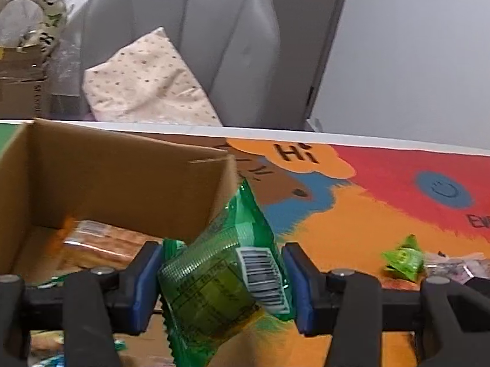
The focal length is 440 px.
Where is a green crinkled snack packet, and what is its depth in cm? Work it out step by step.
Position in the image: (222, 279)
Edges: (164, 304), (277, 247)
Apparent span = √((277 - 164)² + (304 - 247)²) = 127 px
True span ≈ 4.0 cm
Depth = focal length × true span / apparent span = 440 × 4.0 / 127 = 13.9 cm
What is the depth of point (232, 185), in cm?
28.2
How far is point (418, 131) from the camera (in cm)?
144.3
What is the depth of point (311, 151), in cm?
58.0
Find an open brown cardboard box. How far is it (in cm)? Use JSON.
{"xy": [117, 179], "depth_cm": 32.1}
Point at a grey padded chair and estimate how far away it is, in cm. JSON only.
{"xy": [193, 33], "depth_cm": 106.6}
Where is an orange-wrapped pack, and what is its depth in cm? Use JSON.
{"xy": [105, 241], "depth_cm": 30.5}
